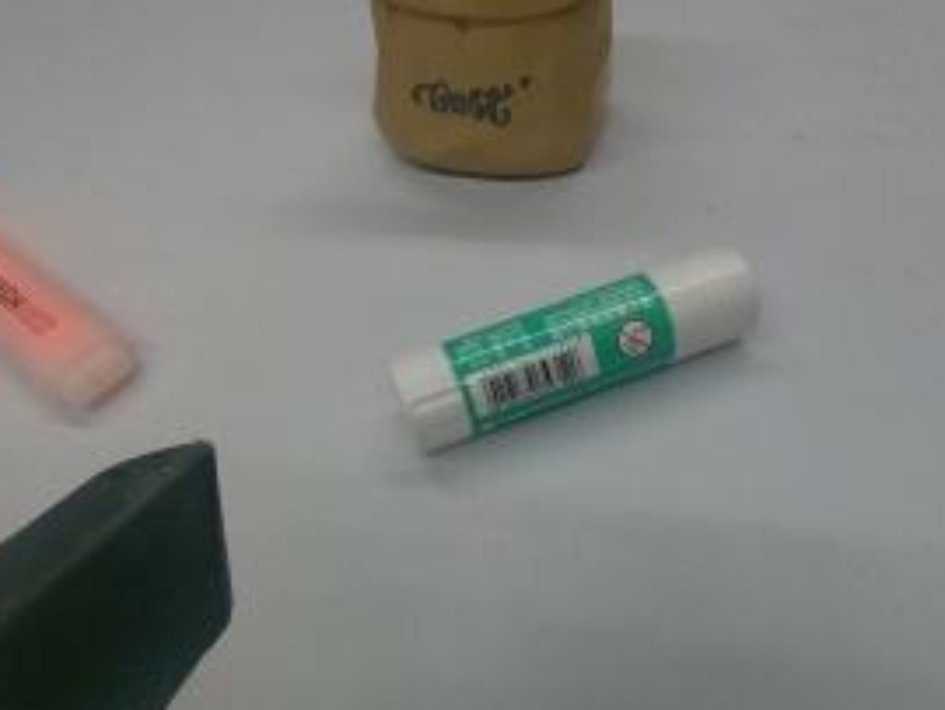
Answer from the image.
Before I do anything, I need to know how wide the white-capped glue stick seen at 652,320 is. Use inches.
0.9 in
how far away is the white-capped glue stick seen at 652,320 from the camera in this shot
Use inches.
7.5 in
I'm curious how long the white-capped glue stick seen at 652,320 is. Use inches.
3.7 in
